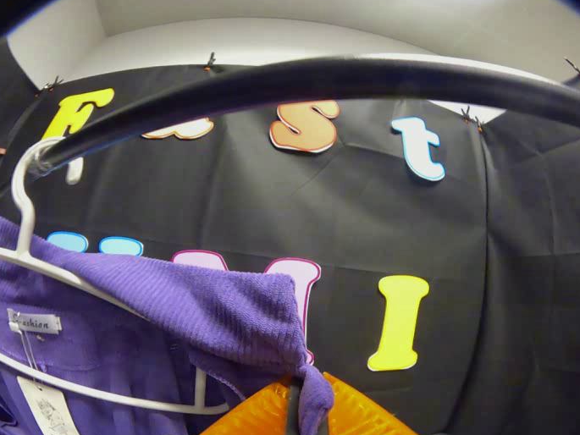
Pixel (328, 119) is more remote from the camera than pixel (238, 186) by 12.1 cm.
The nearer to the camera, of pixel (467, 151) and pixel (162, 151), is pixel (162, 151).
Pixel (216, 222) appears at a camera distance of 60.9 cm.
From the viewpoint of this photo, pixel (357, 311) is 59.1 cm away.
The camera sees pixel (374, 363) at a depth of 55.6 cm.
